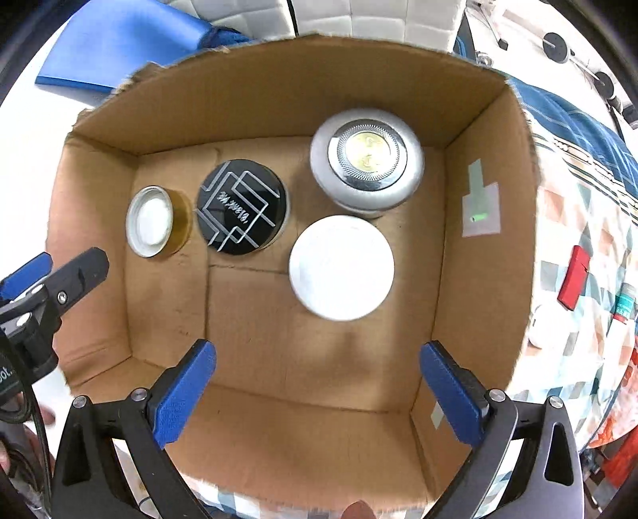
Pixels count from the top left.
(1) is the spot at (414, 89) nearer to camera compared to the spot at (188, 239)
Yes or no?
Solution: Yes.
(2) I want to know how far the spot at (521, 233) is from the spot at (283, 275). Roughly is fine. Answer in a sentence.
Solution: I get 16 centimetres.
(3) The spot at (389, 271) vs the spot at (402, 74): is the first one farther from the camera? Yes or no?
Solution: Yes.
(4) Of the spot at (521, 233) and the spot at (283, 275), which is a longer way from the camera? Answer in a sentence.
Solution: That would be the spot at (283, 275).
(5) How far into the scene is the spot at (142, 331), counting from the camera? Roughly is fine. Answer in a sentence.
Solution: That's 21 centimetres.
